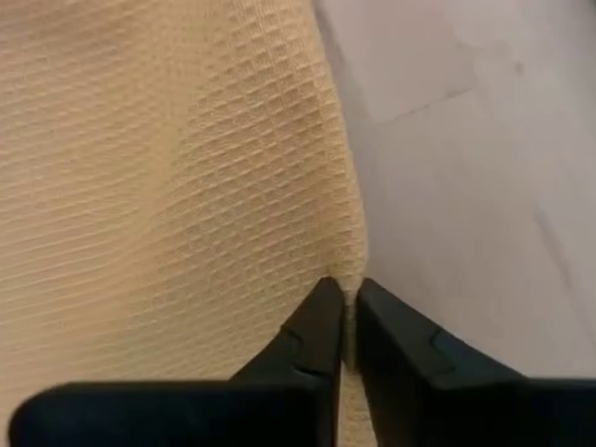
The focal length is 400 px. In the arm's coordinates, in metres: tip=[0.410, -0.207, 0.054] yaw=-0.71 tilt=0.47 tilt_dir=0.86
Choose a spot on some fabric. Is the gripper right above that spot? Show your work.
Fabric: at (135, 216)
Where the gripper would land: (331, 286)
Offset right in the image ≈ -0.064 m
Offset up in the image ≈ 0.024 m
Image right, in the arm's axes = (cos(yaw), sin(yaw)) = (cos(-0.71), sin(-0.71)) = (0.758, -0.652)
Image up, in the arm's axes = (-sin(yaw), cos(yaw)) = (0.652, 0.758)
Move = offset right × image right + offset up × image up = -0.064 × (0.758, -0.652) + 0.024 × (0.652, 0.758) = (-0.033, 0.060) m
Target = tip + move = (0.410, -0.207) + (-0.033, 0.060) = (0.377, -0.147) m
Length of the move = √((-0.033)² + 0.060²) = 0.068 m
Lined up (within 0.02 m)? 0.068 ≥ 0.02, so no
